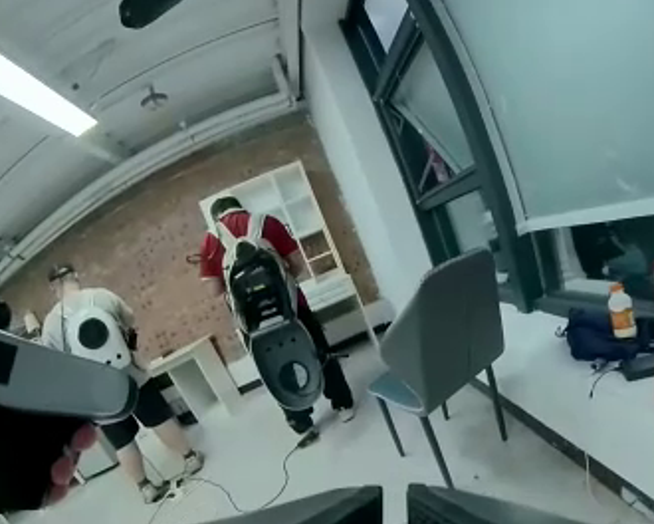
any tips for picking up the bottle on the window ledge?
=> grip it gently around the middle and keep it upright so it doesn't tip or spill.
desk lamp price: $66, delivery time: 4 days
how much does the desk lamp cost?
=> the desk lamp costs $66.
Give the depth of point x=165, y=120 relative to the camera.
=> 294 centimeters from the camera.
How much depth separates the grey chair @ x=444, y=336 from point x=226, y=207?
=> By about 102 centimeters.
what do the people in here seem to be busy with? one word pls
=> standing
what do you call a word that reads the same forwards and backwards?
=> a palindrome
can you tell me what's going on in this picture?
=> it's a tilted view of a room with a brick wall, where people wearing backpack-like gear stand near white furniture and a chair sits by the windows.
